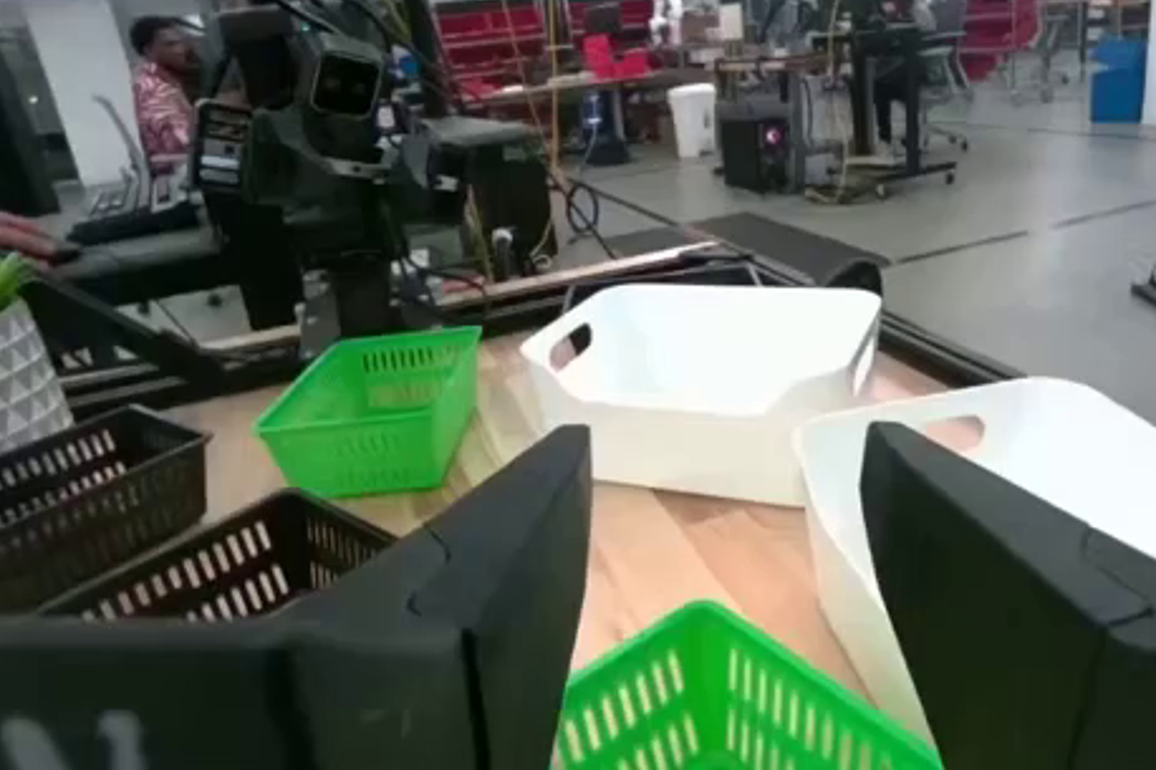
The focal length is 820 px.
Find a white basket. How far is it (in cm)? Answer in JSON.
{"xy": [713, 364], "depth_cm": 58.8}
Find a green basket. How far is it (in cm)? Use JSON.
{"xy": [359, 430], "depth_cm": 49.0}
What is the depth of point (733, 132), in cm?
400.1
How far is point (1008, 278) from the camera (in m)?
2.798
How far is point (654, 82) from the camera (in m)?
4.170
